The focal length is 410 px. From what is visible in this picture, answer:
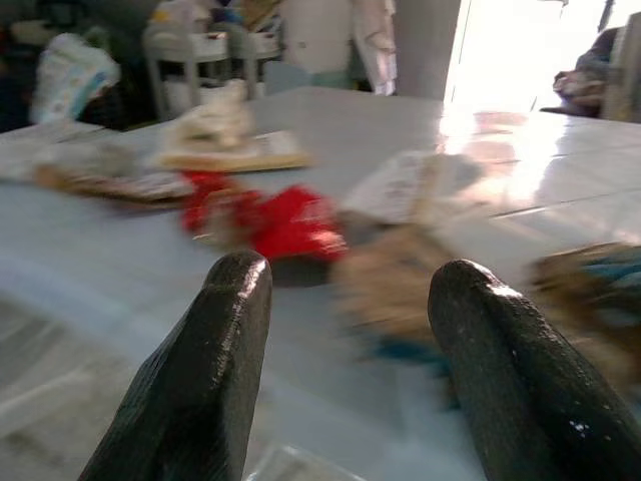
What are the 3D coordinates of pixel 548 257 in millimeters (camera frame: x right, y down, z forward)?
(122, 9, 220)

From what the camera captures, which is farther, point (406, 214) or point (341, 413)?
point (406, 214)

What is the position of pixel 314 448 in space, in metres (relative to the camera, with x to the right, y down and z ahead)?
(-0.004, 0.092, 0.179)

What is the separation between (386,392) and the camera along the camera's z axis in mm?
185

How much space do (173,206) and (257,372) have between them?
0.285 metres

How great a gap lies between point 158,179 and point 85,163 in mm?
83

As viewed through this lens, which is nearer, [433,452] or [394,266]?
[433,452]

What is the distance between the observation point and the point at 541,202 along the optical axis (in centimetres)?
38.8

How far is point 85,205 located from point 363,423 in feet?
0.941

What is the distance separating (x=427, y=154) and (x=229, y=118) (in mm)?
250

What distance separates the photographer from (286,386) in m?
0.187

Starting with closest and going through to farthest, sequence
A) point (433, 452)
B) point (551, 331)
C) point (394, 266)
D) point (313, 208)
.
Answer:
1. point (551, 331)
2. point (433, 452)
3. point (394, 266)
4. point (313, 208)

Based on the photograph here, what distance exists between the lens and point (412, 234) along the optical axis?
245mm

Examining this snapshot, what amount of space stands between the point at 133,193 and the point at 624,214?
0.430 metres

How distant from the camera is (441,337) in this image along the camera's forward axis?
0.312 ft

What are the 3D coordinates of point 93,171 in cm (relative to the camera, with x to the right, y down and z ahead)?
(-20.0, -5.9, 35.4)

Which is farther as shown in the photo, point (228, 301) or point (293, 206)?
point (293, 206)

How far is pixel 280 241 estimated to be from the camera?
24.5 centimetres

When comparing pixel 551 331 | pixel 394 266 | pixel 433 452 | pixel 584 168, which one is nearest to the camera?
pixel 551 331

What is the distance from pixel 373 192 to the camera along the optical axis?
1.003 ft

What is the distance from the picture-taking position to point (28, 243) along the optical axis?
0.282m

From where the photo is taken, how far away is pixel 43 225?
30.3 centimetres

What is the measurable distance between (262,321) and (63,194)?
0.338 m
